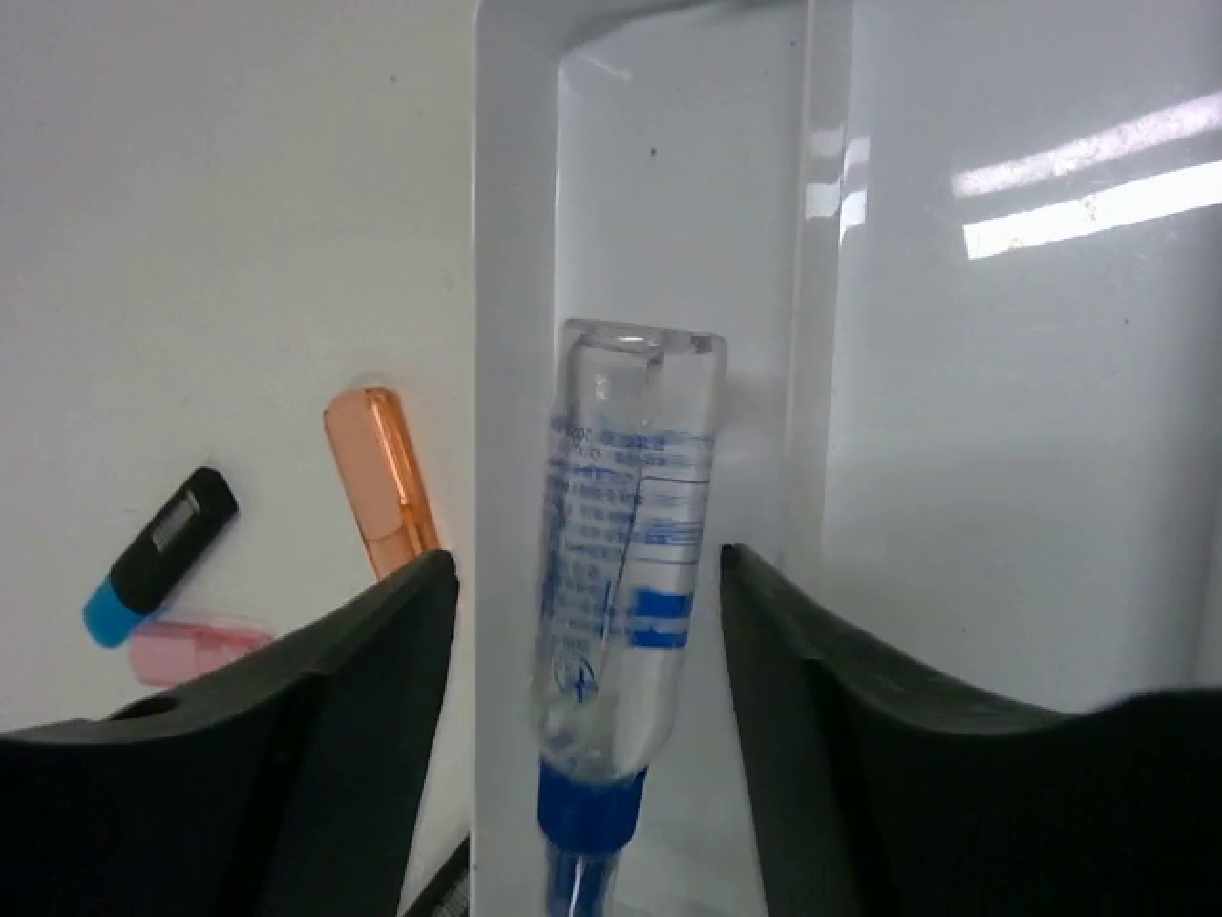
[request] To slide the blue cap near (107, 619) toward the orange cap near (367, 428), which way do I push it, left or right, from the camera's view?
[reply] right
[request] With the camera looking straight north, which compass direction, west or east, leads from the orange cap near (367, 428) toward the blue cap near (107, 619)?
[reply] west
